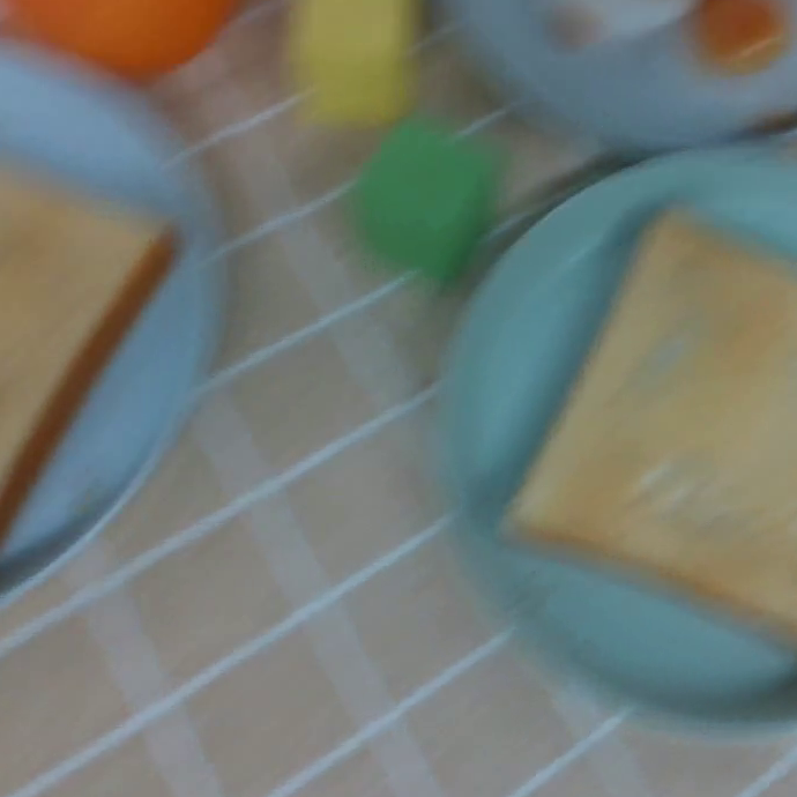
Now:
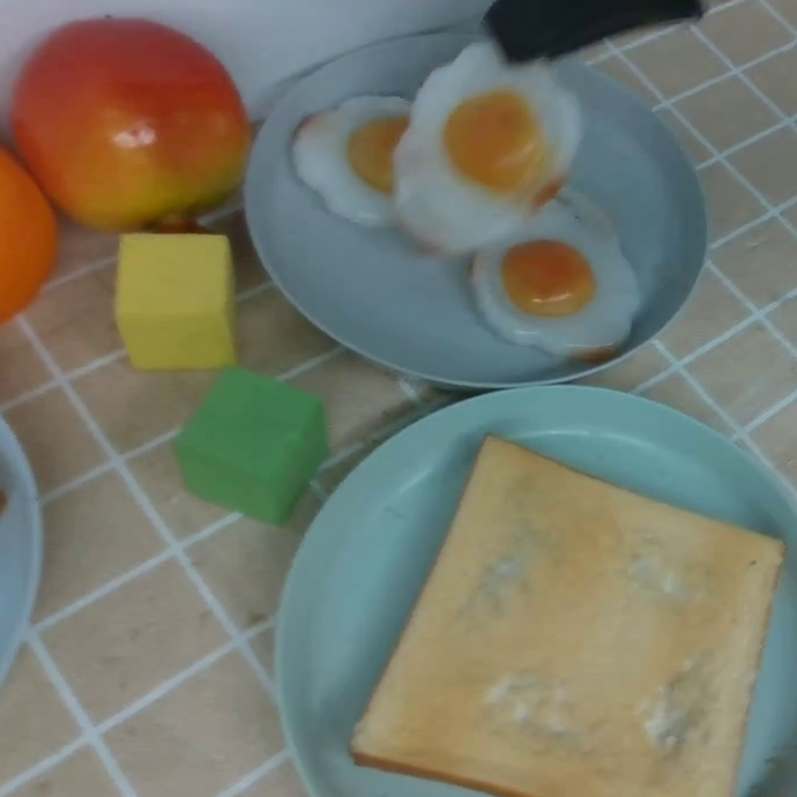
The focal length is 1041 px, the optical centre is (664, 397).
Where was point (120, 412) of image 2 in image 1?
[292, 166]
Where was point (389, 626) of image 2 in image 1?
[552, 399]
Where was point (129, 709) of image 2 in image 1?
[310, 459]
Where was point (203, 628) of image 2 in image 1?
[376, 388]
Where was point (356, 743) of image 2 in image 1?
[515, 514]
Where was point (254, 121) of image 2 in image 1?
out of view
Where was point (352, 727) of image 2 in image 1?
[515, 493]
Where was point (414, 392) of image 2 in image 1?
[580, 156]
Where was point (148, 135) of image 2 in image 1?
out of view
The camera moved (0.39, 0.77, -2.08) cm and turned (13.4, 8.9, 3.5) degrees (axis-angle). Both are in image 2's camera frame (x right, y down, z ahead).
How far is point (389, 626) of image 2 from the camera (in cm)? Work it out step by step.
In image 1: (552, 399)
Lens distortion: small
Corrected for the turn = (552, 399) rotated by (-13.4, -8.9, -3.5) degrees = (386, 664)
Disparity in y = 664 - 626 = 38 px
Pixels from centre = 664 - 397 = 267 px
Depth = (focal length * move down - pixels from centre * move ahead) / disparity = (1041 * 0.77 - 267 * (-2.08)) / 38 = (801.57 - (-555.36)) / 38 = 1356.93 / 38 = 35.7 cm
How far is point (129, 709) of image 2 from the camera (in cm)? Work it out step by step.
In image 1: (310, 459)
Lens distortion: small
Corrected for the turn = (310, 459) rotated by (-13.4, -8.9, -3.5) degrees = (108, 756)
Disparity in y = 756 - 709 = 47 px
Pixels from centre = 756 - 397 = 359 px
Depth = (focal length * move down - pixels from centre * move ahead) / disparity = (1041 * 0.77 - 359 * (-2.08)) / 47 = (801.57 - (-746.72)) / 47 = 1548.29 / 47 = 32.9 cm
